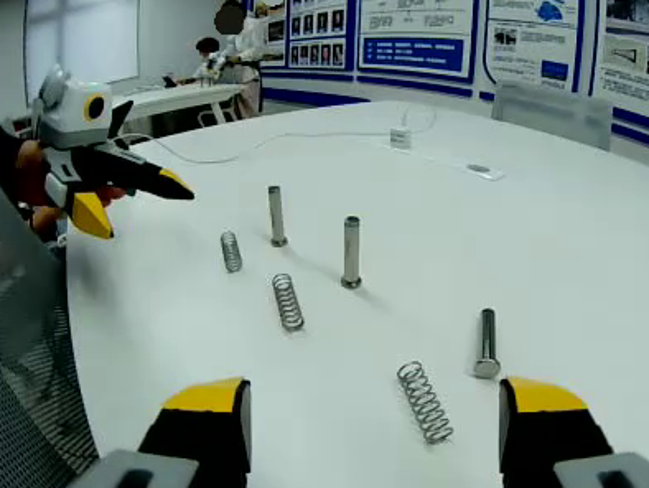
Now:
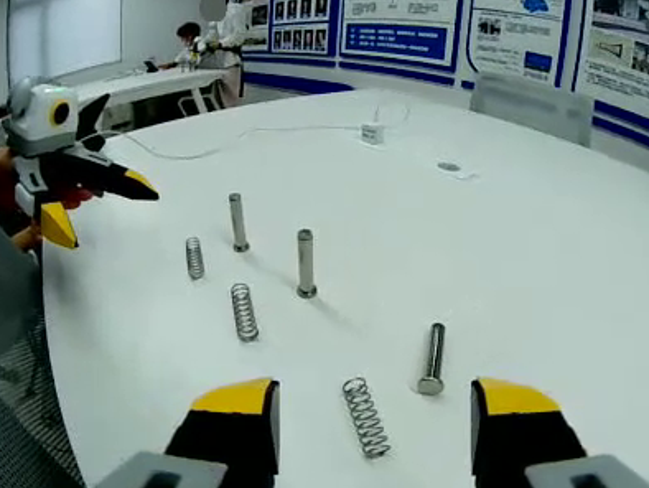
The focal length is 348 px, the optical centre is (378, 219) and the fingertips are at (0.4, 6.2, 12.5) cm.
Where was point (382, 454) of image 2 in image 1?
[444, 439]
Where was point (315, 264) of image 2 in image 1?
[359, 254]
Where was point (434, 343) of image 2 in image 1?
[486, 328]
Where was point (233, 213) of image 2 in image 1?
[271, 206]
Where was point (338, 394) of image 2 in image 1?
[393, 380]
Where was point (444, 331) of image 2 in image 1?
[494, 316]
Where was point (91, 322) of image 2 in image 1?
[120, 313]
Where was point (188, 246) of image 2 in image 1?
[223, 240]
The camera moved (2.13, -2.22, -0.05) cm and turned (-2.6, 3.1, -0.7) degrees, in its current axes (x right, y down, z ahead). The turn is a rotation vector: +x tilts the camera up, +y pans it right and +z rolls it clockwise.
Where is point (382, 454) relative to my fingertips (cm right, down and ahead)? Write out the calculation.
Same point in image 1: (444, 439)
Lens distortion: too large to triangulate
Depth ≈ 16.4 cm
Right of the camera ≈ 0.3 cm
Down from the camera ≈ 13.3 cm
Offset = (right, down, depth) − fingertips = (0.3, 13.3, 16.4) − (0.4, 6.2, 12.5) = (-0.1, 7.1, 3.9) cm
If I closed now, would that point be between the fingertips? no
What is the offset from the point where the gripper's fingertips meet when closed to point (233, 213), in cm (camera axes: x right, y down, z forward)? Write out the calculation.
Same point in image 1: (271, 206)
Lens distortion: small
Without the rotation = (271, 206) rotated by (2.6, -3.1, 0.7) degrees = (250, 188)
Parallax in y = 188 − 213 = -25 px
Pixels from centre = 188 − 219 = -31 px
Depth = (focal length × move down − pixels from centre × move ahead) ÷ parallax = (348 × (-2.22) − (-31) × (-0.05)) ÷ (-25) = (-772.56 − 1.55) ÷ (-25) = -774.11 ÷ (-25) = 31.0 cm
Right of the camera ≈ -13.8 cm
Down from the camera ≈ -0.5 cm
Offset = (right, down, depth) − fingertips = (-13.8, -0.5, 31.0) − (0.4, 6.2, 12.5) = (-14.2, -6.7, 18.5) cm
If I closed now, would that point be between the fingertips? no
